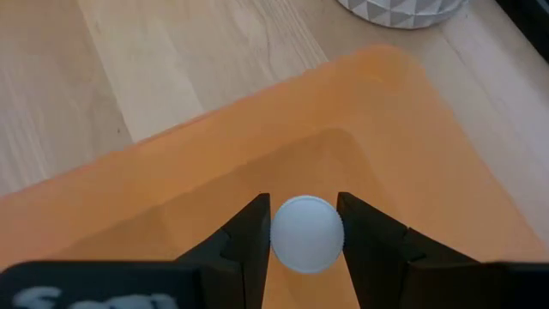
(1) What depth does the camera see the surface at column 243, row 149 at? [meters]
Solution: 0.174 m
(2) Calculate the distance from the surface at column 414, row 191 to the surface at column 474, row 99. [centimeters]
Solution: 9.0 cm
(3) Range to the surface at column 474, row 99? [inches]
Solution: 7.9 in
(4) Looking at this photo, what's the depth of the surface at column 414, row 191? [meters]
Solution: 0.176 m
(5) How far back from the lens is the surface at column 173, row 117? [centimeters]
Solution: 17.6 cm
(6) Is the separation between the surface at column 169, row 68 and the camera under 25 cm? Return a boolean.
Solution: True
